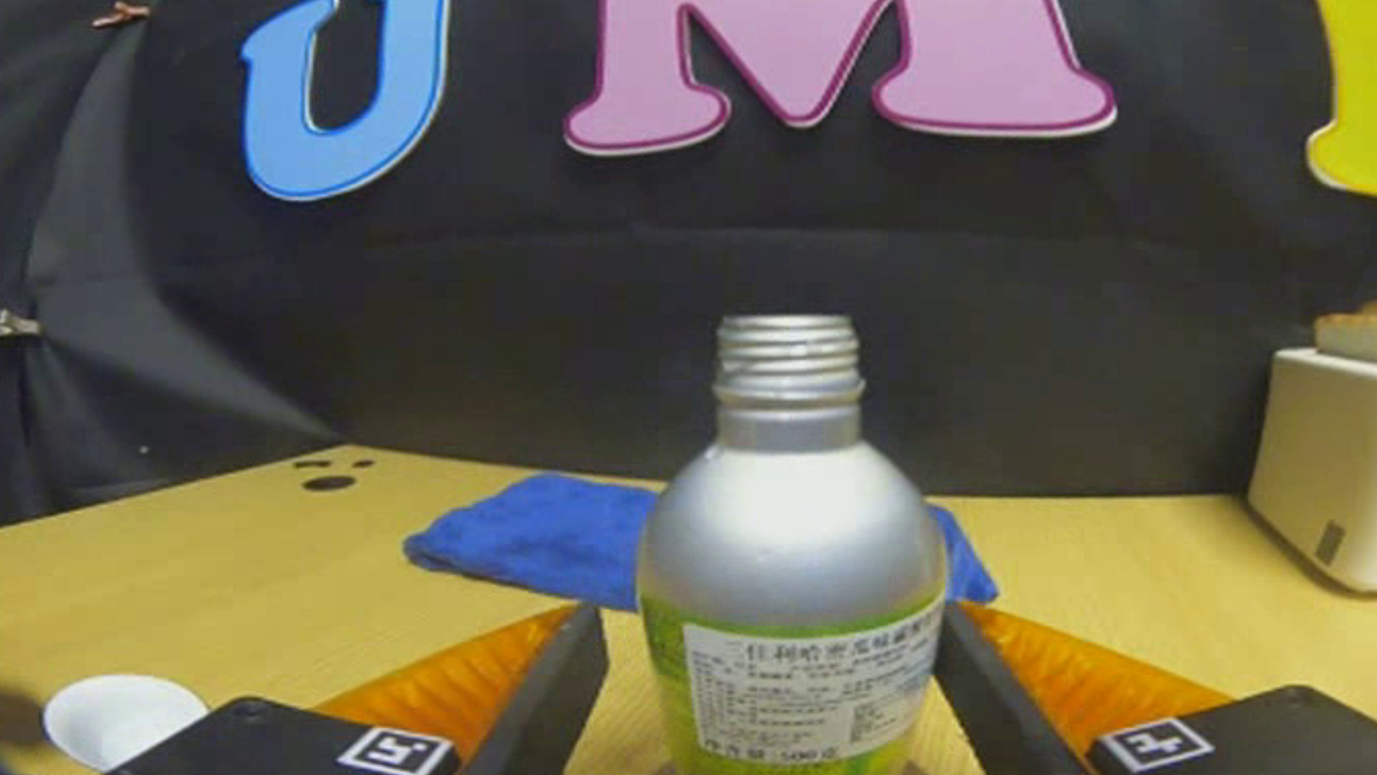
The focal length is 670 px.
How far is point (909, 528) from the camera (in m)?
0.130
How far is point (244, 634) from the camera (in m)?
0.273
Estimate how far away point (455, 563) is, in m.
0.368
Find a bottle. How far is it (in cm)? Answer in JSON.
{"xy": [788, 540], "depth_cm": 12.3}
